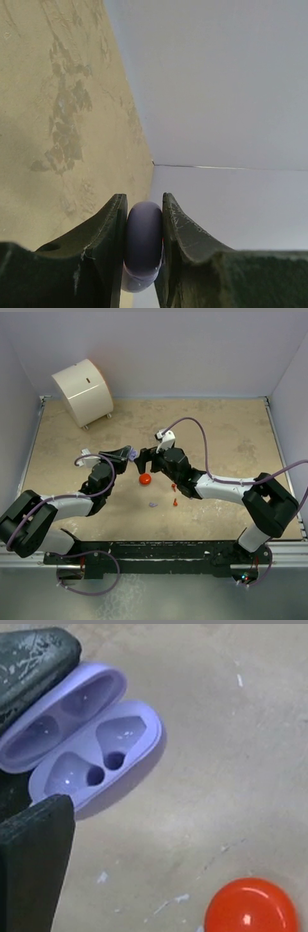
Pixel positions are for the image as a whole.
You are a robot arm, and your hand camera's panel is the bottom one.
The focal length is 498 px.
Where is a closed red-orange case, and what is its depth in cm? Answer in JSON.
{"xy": [251, 926], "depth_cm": 24.9}
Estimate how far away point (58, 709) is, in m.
0.149
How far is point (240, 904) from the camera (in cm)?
25.4
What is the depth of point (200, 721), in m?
0.323
